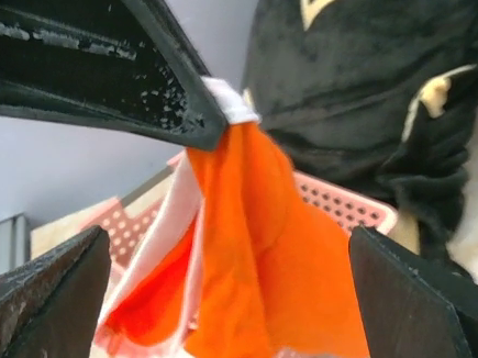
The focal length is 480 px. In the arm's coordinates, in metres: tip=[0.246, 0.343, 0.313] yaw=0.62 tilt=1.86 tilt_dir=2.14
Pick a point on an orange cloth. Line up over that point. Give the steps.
Orange cloth: pixel (249, 270)
Going straight down, the gripper lands at: (248, 294)
Error right in the picture ≈ 0.002 m
Error up in the picture ≈ 0.006 m
Picture right, in the arm's axes = (cos(yaw), sin(yaw)) = (cos(0.62), sin(0.62)) = (0.814, 0.581)
Picture up, in the arm's axes = (-sin(yaw), cos(yaw)) = (-0.581, 0.814)
Move = error right × picture right + error up × picture up = 0.002 × (0.814, 0.581) + 0.006 × (-0.581, 0.814) = (-0.002, 0.006) m
Target = tip + move = (0.246, 0.343) + (-0.002, 0.006) = (0.244, 0.349) m
Distance to move = √((-0.002)² + 0.006²) = 0.006 m
Lined up already (within 0.02 m)? 0.006 < 0.02, so yes
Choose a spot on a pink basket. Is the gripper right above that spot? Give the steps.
Pink basket: pixel (353, 210)
Going straight down, the gripper lands at: (248, 294)
Error right in the picture ≈ 0.076 m
Error up in the picture ≈ 0.272 m
Picture right, in the arm's axes = (cos(yaw), sin(yaw)) = (cos(0.62), sin(0.62)) = (0.814, 0.581)
Picture up, in the arm's axes = (-sin(yaw), cos(yaw)) = (-0.581, 0.814)
Move = error right × picture right + error up × picture up = 0.076 × (0.814, 0.581) + 0.272 × (-0.581, 0.814) = (-0.096, 0.266) m
Target = tip + move = (0.246, 0.343) + (-0.096, 0.266) = (0.150, 0.609) m
Distance to move = √((-0.096)² + 0.266²) = 0.283 m
Lined up (within 0.02 m)? 0.283 ≥ 0.02, so no
